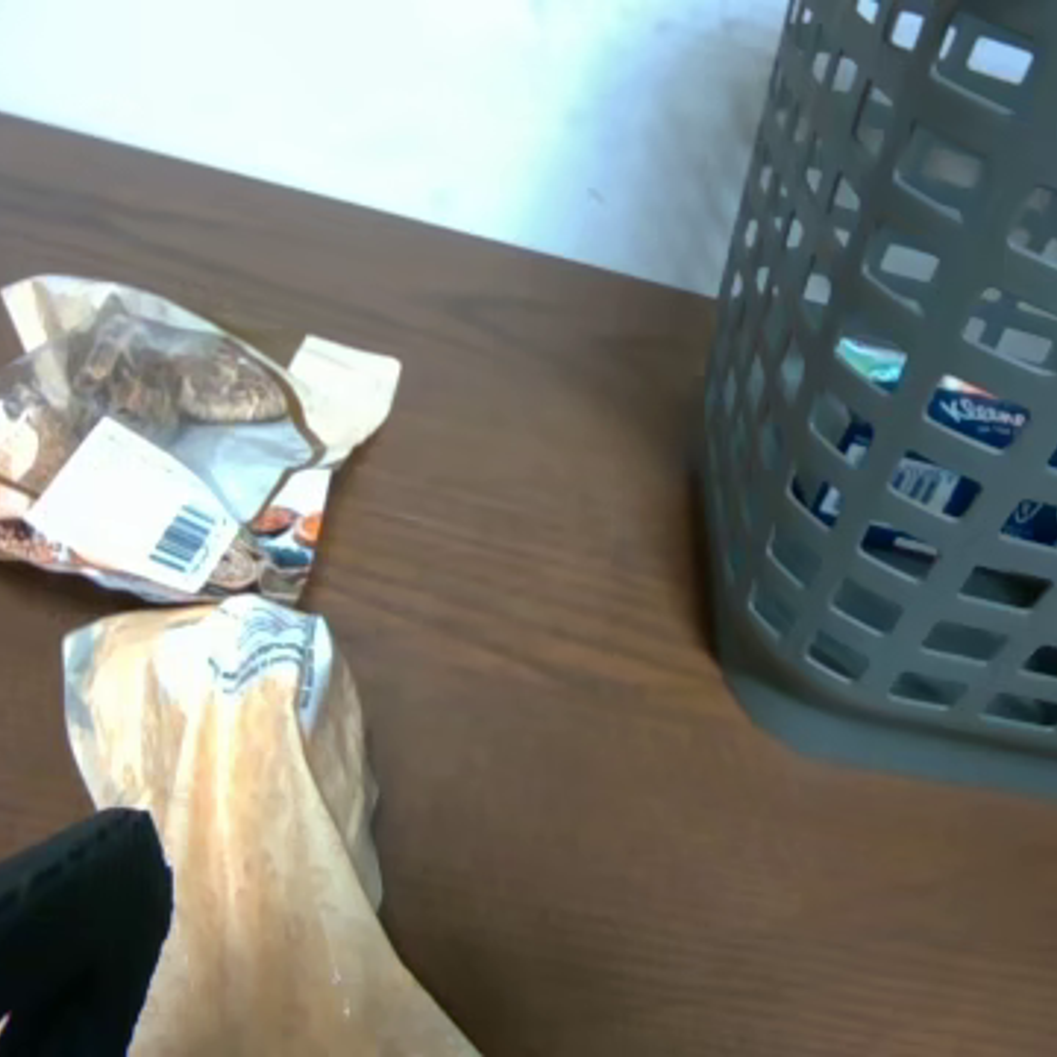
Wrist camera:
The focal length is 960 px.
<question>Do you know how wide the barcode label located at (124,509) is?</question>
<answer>Around 4.9 cm</answer>
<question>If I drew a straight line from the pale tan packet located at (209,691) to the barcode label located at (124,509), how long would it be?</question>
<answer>Around 8.4 cm</answer>
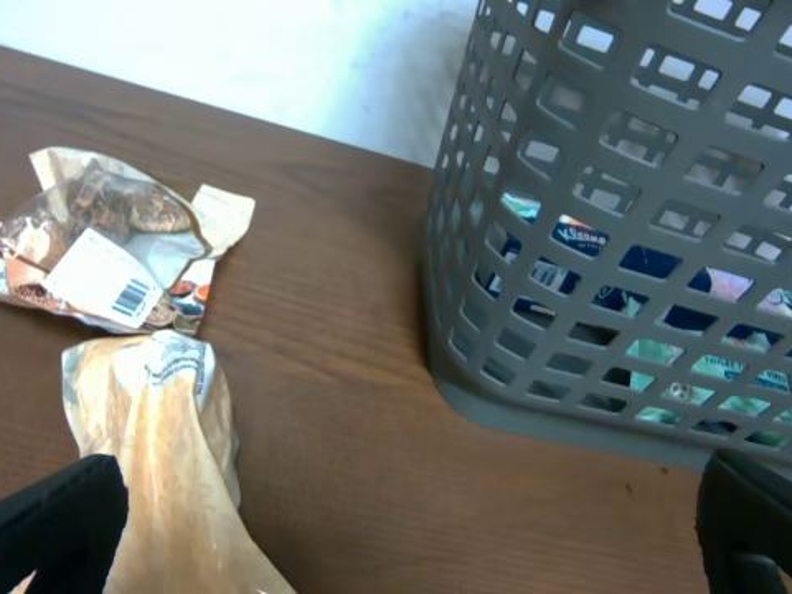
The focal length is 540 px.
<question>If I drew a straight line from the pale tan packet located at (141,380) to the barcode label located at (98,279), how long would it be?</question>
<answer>Around 8.1 cm</answer>
